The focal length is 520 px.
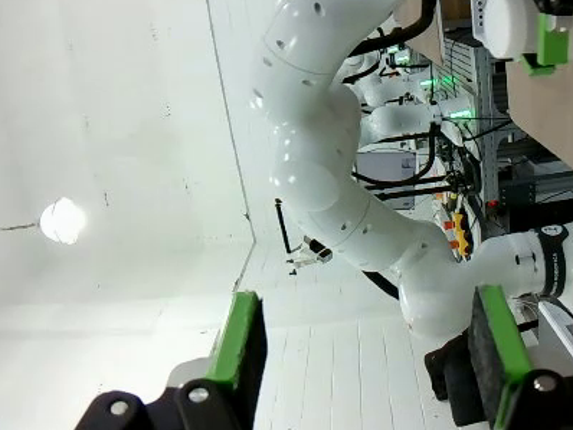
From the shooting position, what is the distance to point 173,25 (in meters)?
4.33

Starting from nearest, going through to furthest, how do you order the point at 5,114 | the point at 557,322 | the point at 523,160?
the point at 557,322
the point at 523,160
the point at 5,114

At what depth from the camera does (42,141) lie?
15.648 feet

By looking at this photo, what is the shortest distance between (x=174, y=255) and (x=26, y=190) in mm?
1734

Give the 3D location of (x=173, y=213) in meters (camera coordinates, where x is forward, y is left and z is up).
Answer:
(5.097, 1.123, 0.004)

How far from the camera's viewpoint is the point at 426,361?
309.6 cm

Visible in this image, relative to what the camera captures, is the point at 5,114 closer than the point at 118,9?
No

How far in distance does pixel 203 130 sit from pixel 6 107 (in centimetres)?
206.4

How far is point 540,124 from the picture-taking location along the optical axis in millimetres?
758

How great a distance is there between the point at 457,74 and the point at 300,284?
101.00 inches

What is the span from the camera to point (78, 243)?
5245 mm

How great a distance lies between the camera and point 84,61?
14.608 ft

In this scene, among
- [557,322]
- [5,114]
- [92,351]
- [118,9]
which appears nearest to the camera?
[557,322]

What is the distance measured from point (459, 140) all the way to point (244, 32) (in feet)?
9.52

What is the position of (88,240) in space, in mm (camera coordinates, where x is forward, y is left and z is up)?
(5242, 2092, -296)

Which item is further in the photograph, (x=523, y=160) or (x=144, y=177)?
(x=144, y=177)

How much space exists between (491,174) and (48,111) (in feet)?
13.97

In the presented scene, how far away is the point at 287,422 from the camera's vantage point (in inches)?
109.82

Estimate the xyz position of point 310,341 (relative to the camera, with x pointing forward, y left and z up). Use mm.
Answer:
(3487, -150, -865)

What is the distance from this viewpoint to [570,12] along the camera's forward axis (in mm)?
282

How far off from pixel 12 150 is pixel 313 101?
203.11 inches

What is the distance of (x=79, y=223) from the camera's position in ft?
16.90

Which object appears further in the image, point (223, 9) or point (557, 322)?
point (223, 9)
